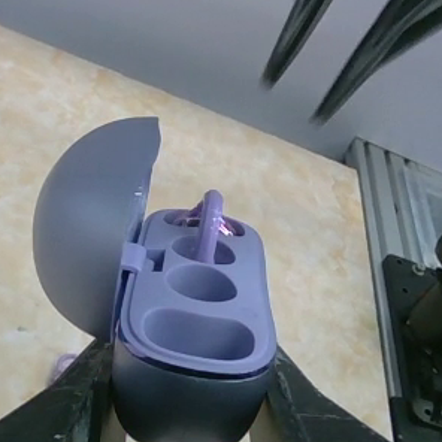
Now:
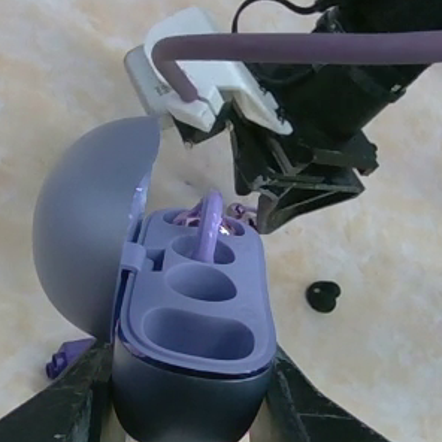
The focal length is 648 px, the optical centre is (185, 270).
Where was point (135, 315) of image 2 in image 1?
moved
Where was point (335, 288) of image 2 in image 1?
hidden
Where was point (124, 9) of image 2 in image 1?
out of view
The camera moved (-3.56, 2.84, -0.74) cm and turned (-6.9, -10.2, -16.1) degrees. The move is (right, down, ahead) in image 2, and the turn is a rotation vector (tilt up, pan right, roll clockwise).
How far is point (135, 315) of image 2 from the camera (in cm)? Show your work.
Same point in image 1: it moved, so can't triangulate
Estimated depth: about 11.4 cm
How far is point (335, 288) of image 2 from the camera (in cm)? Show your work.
Same point in image 1: hidden, so can't triangulate
Estimated depth: about 47.1 cm
